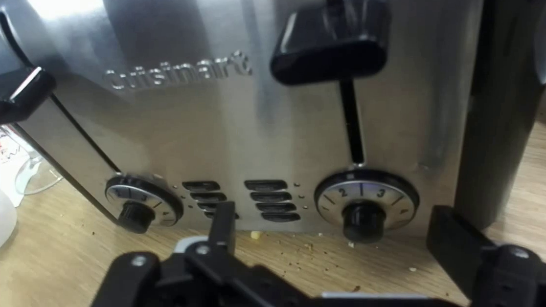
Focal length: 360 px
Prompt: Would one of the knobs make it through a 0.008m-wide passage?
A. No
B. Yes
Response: A

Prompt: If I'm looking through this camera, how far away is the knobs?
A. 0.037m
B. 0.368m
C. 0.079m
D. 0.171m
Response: D

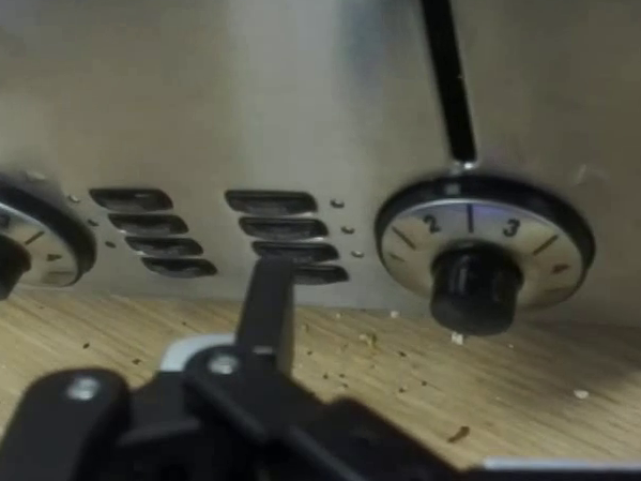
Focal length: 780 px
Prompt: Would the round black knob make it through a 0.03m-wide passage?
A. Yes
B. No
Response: A

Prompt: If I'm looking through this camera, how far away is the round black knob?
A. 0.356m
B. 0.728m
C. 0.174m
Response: C

